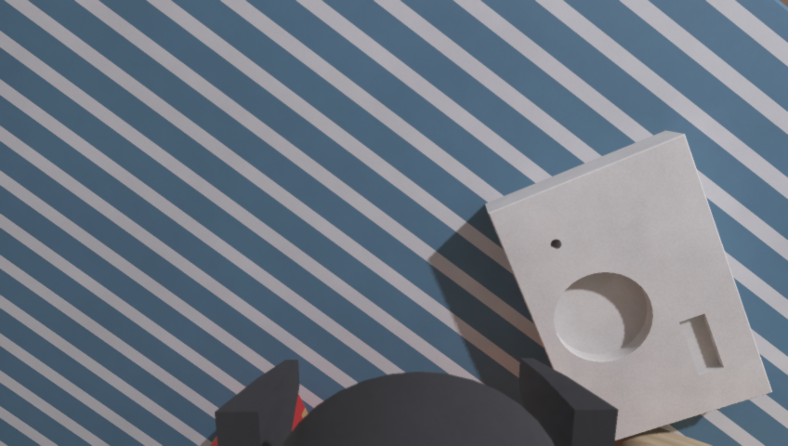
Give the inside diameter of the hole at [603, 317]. Around 4.2 cm
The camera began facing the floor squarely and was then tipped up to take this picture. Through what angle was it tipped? Around 14°
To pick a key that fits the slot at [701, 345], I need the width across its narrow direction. Around 1.1 cm
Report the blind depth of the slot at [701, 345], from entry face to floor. Around 0.4 cm
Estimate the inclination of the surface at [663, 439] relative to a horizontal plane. Around 90°
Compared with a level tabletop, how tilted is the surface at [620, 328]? Around 0°
